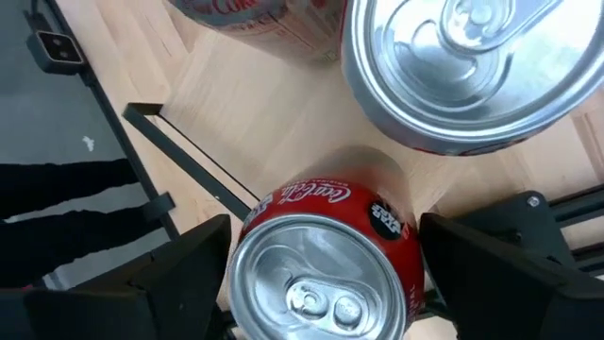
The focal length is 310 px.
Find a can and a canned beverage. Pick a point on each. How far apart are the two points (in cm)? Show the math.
Can: at (293, 27), depth ≈ 11.0 cm
Canned beverage: at (326, 270), depth ≈ 8.4 cm
Difference across the image ≈ 8.0 cm
Depth difference = 11.0 - 8.4 = 2.6 cm
Total distance = √(difference across the image² + depth difference²) = √(8.0² + 2.6²) = 8.4 cm
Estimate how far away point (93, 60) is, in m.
0.425
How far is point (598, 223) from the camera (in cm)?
28.4
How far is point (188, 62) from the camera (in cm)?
21.9
